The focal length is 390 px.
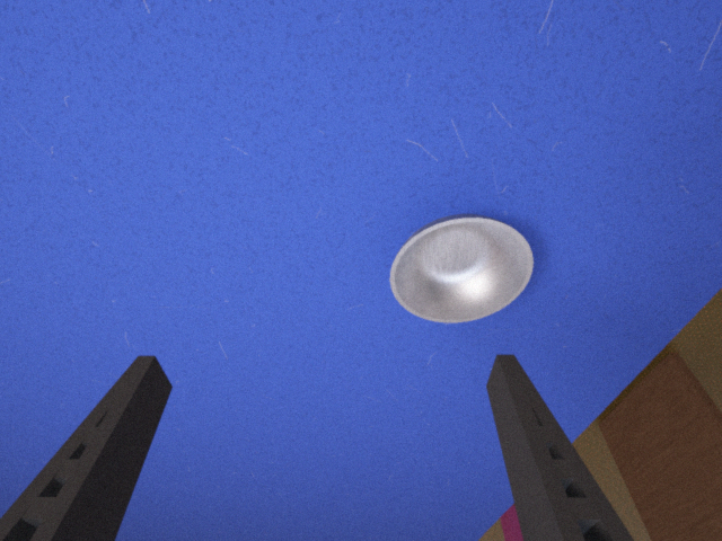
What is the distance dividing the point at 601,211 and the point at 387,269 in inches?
5.72

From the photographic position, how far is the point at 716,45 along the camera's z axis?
191mm

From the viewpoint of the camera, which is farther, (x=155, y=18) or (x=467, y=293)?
(x=467, y=293)

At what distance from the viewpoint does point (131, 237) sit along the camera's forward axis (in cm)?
27.2

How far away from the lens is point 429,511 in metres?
0.624

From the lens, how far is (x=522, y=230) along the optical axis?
0.867 feet

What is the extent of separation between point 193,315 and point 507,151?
26.5 centimetres

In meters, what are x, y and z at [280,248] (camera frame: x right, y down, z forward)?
(-0.057, -0.016, 0.277)

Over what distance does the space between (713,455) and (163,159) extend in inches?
82.41

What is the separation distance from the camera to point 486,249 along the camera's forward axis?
27.0 cm

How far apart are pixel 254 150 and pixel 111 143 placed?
83mm

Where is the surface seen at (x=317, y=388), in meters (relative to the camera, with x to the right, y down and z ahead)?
(-0.044, 0.118, 0.394)

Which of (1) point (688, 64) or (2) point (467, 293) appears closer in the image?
(1) point (688, 64)

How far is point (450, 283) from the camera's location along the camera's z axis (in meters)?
0.288

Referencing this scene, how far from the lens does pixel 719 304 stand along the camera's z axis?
1.541 metres

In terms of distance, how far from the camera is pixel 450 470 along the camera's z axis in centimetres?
52.1

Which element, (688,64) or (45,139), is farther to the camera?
(45,139)
